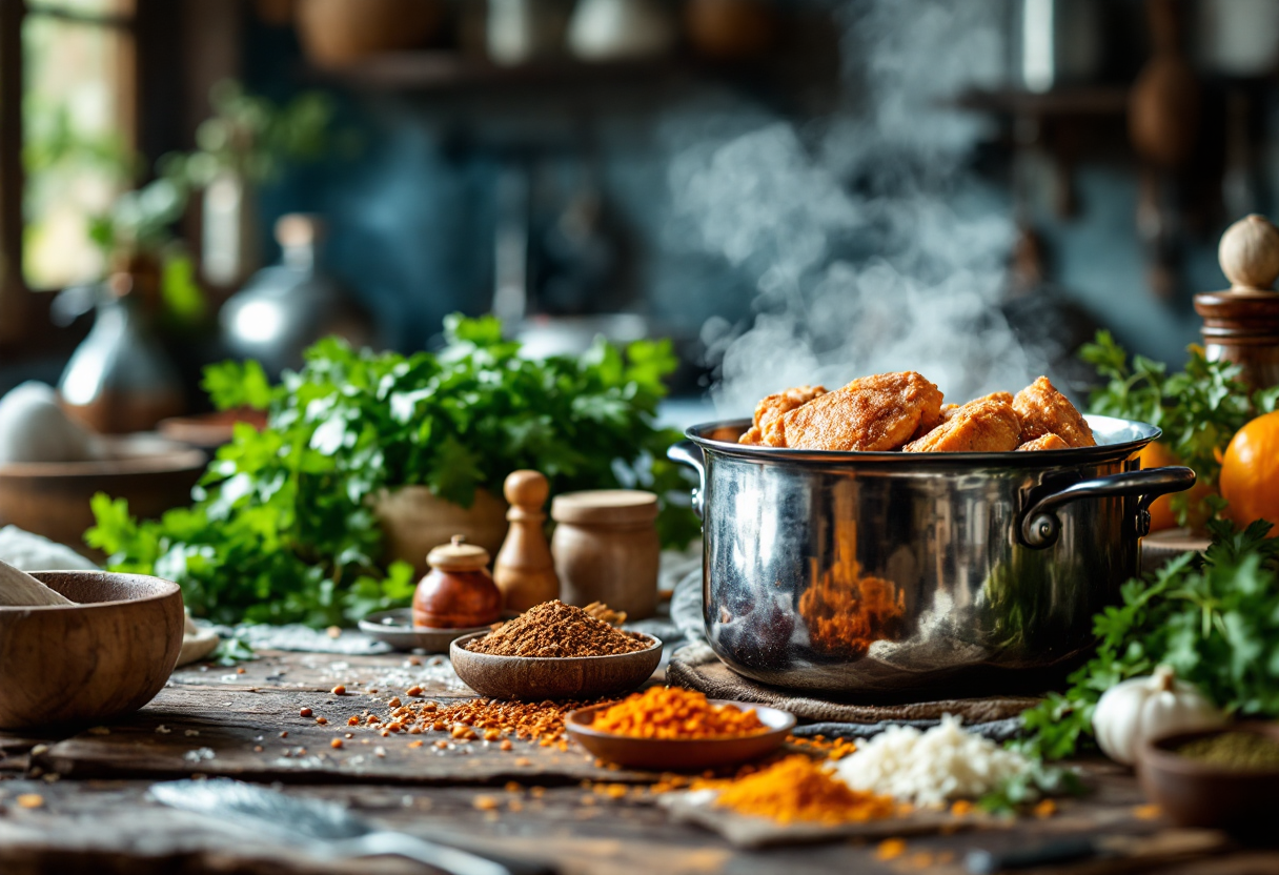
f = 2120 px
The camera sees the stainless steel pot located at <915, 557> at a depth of 102.2cm.
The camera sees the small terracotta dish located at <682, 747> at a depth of 98.0cm.
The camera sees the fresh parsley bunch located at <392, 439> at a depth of 132.0cm.
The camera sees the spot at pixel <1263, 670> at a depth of 95.6cm.
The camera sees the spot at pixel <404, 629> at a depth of 122.7cm.
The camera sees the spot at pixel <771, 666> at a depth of 107.0cm.
